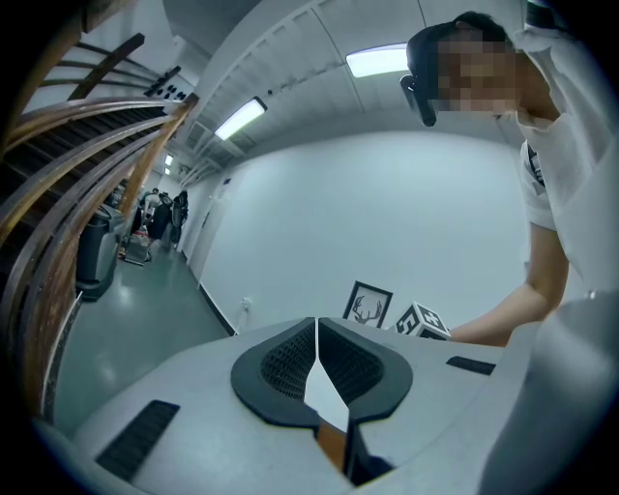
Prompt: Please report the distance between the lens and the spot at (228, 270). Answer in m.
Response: 1.44m

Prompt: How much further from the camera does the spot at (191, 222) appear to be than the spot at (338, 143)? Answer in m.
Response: 1.61m

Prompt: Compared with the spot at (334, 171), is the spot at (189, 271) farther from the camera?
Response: yes

